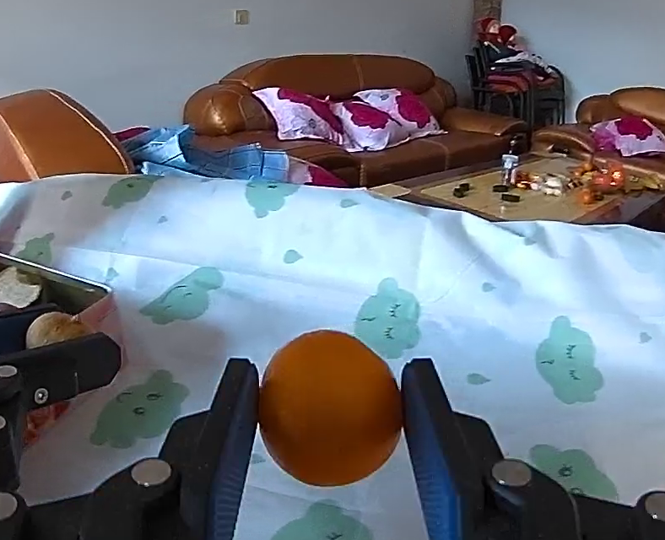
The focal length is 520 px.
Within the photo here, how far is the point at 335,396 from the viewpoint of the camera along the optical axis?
0.113 m

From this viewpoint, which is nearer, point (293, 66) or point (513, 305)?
point (513, 305)

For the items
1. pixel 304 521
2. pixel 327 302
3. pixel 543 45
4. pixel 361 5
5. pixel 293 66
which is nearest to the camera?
pixel 304 521

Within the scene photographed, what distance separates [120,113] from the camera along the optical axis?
2.442m

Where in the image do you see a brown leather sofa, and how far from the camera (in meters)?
[320, 72], 2.925 meters

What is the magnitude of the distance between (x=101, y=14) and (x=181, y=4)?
0.464 m

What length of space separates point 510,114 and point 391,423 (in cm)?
403.4

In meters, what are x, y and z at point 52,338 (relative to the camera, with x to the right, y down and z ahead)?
(-0.094, 0.024, 0.156)

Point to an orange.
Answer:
(328,407)

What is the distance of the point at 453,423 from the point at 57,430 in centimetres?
22.5

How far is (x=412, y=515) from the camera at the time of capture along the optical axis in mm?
201

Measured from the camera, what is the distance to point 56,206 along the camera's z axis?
0.438 meters

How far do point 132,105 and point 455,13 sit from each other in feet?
9.377

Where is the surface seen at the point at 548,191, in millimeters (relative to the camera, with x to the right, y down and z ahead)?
(798, -282, 1775)

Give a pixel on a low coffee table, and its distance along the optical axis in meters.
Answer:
(549, 205), 1.639 meters

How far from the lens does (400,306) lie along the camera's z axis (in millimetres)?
350

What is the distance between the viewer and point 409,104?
3.061 metres

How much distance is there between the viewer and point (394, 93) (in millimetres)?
3052

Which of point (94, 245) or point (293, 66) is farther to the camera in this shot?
point (293, 66)

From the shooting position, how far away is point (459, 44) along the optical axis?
4.038m
